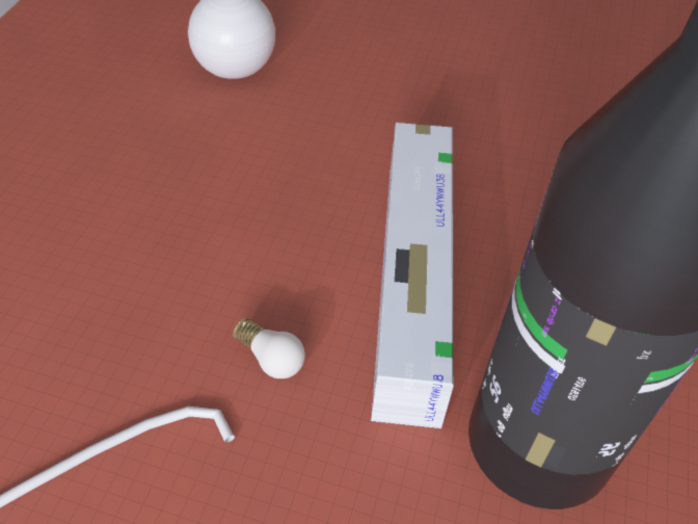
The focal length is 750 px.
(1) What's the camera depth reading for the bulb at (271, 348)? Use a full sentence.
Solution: Measured from the camera, the bulb at (271, 348) is 40.3 cm away.
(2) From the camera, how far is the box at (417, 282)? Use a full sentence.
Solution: The z-distance from the camera to the box at (417, 282) is 41.2 cm.
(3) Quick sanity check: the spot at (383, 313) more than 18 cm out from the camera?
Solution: Yep.
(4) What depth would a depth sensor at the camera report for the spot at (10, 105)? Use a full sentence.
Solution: The estimated depth of the spot at (10, 105) from the camera is 56.4 cm.
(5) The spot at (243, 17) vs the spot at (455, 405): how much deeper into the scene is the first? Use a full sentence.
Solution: Behind the spot at (455, 405), at a greater camera distance, sits the spot at (243, 17), by 13.4 cm.
